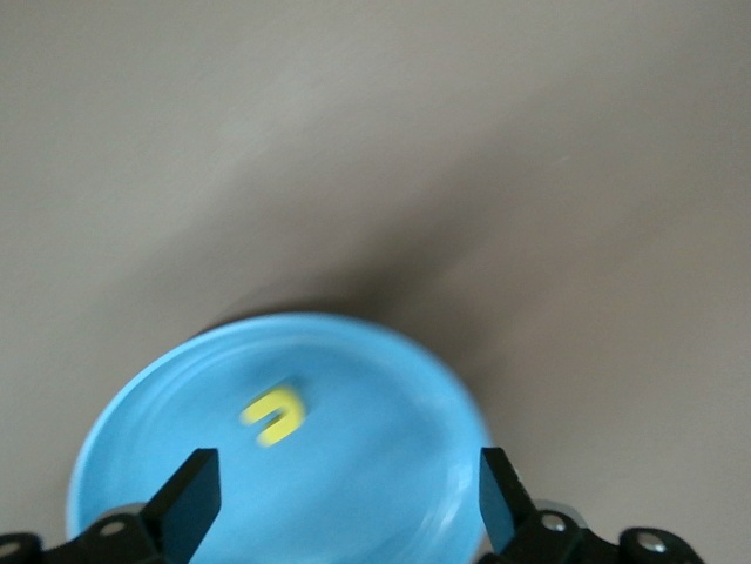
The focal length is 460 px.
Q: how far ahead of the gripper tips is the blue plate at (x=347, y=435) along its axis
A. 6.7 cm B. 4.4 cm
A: A
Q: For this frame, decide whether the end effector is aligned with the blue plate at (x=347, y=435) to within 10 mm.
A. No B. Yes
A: A
